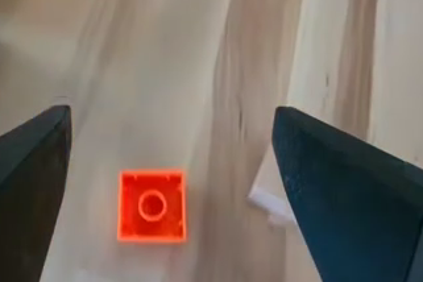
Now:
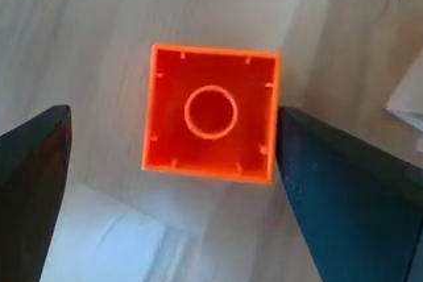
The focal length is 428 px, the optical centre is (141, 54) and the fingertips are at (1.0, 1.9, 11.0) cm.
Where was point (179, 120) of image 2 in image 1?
[136, 212]
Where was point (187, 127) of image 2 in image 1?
[140, 215]
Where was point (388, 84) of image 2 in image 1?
[247, 185]
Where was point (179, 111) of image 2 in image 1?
[136, 206]
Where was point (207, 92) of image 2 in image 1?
[149, 195]
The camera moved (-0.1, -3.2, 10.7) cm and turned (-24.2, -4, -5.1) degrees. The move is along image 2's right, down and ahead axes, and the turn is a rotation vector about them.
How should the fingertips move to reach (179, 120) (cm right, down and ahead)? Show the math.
In image 1: (136, 212)
Lens distortion: small
With the camera's turn undone = (136, 212) rotated by (24.2, 4, 5.1) degrees = (160, 25)
Shift in y = 25 - 120 = -95 px
Pixels from centre = 25 - 54 = -29 px
Depth = (focal length * move down - pixels from centre * move ahead) / shift = (428 * (-3.2) - (-29) * 10.7) / (-95) = (-1369.6 - (-310.3)) / (-95) = -1059.3 / (-95) = 11.2 cm
Right of the camera = (x - centre x) * depth / focal length = (179 - 141) * 11.2 / 428 = 1.0 cm
Down from the camera = (y - centre y) * depth / focal length = (120 - 54) * 11.2 / 428 = 1.7 cm
Offset = (right, down, depth) - fingertips = (1.0, 1.7, 11.2) - (1.0, 1.9, 11.0) = (0.0, -0.2, 0.2) cm
Is that point where the fingertips would close? yes
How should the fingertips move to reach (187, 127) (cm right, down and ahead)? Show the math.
In image 1: (140, 215)
Lens distortion: small
With the camera's turn undone = (140, 215) rotated by (24.2, 4, 5.1) degrees = (164, 28)
Shift in y = 28 - 127 = -99 px
Pixels from centre = 28 - 54 = -26 px
Depth = (focal length * move down - pixels from centre * move ahead) / shift = (428 * (-3.2) - (-26) * 10.7) / (-99) = (-1369.6 - (-278.2)) / (-99) = -1091.4 / (-99) = 11.0 cm
Right of the camera = (x - centre x) * depth / focal length = (187 - 141) * 11.0 / 428 = 1.2 cm
Down from the camera = (y - centre y) * depth / focal length = (127 - 54) * 11.0 / 428 = 1.9 cm
Offset = (right, down, depth) - fingertips = (1.2, 1.9, 11.0) - (1.0, 1.9, 11.0) = (0.2, 0.0, 0.0) cm
Is that point where the fingertips would close? yes
